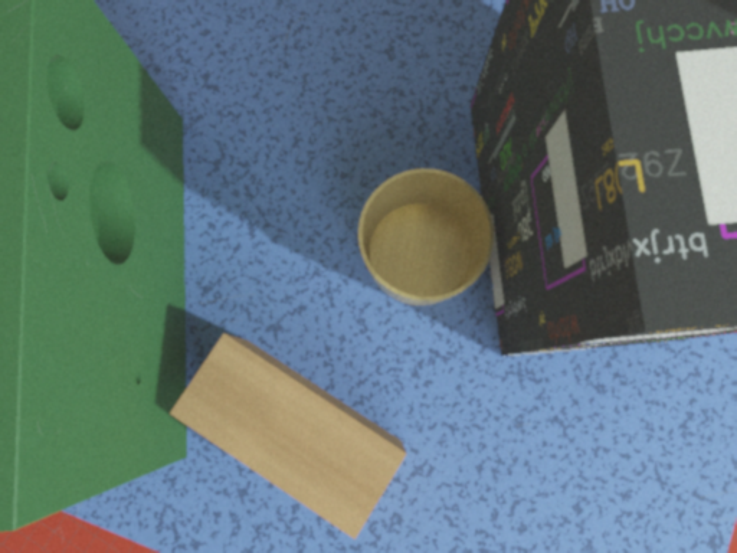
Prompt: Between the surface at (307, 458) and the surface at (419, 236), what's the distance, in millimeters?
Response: 124 millimeters

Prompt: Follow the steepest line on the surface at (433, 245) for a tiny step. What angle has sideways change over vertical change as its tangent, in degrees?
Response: 90°

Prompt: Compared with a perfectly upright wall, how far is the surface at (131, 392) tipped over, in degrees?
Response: 0°

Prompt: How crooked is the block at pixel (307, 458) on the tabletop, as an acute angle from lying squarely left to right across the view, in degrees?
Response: 32°

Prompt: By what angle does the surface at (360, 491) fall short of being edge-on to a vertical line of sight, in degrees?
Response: 90°

